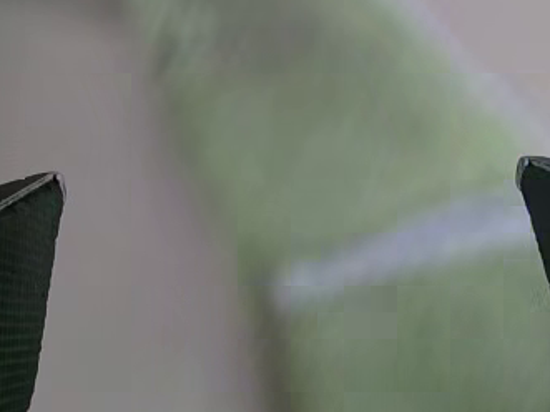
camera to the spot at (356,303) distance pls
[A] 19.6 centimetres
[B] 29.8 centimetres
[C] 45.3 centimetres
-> A
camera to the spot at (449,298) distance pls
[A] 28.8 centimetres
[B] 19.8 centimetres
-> B
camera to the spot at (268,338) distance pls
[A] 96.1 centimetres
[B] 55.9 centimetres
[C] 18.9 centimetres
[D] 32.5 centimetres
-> C
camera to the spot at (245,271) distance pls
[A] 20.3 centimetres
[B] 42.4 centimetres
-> A
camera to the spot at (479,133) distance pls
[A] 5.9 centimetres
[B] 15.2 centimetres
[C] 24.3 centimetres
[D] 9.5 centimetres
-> C
